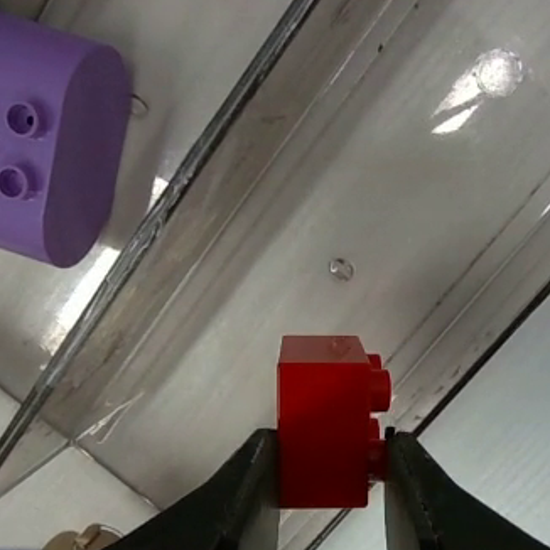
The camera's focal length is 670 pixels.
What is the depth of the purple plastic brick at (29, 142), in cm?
17.4
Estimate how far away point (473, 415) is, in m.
0.212
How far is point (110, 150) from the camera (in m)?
0.196
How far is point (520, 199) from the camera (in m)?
0.193
